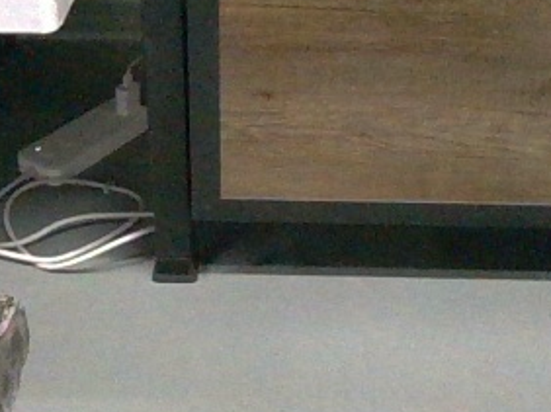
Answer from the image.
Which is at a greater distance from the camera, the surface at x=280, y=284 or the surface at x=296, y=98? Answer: surface at x=280, y=284
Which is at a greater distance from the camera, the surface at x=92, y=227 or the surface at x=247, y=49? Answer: surface at x=92, y=227
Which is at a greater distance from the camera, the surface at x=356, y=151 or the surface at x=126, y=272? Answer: surface at x=126, y=272
